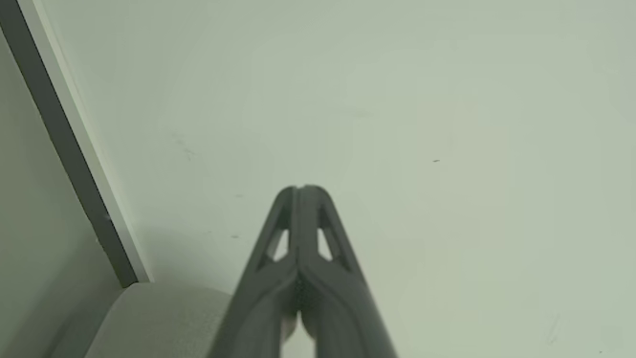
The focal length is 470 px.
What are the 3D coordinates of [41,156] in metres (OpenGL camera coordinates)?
(-0.434, 0.036, -0.705)

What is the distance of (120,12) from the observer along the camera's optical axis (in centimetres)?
58.3

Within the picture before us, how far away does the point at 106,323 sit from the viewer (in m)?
0.692

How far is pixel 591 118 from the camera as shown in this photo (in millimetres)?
635

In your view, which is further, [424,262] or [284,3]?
[424,262]

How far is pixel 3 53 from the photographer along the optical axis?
2.078 feet

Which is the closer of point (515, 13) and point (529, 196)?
point (515, 13)

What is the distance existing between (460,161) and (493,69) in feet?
0.455

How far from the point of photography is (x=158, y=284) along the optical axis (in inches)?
33.29

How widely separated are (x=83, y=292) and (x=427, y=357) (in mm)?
636

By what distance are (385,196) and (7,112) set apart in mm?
569

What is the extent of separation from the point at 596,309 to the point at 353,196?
1.508 ft

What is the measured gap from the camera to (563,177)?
0.687 m

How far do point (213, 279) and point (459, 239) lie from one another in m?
0.433

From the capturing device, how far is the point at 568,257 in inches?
29.07

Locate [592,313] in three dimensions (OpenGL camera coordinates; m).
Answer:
(0.465, -0.228, -0.791)

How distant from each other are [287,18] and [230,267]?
0.441 meters

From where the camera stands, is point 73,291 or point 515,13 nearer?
point 515,13

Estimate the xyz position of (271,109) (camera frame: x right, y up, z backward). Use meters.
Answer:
(-0.065, 0.097, -0.651)

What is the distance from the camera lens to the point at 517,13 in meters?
0.572

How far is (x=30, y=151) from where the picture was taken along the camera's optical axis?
2.235ft
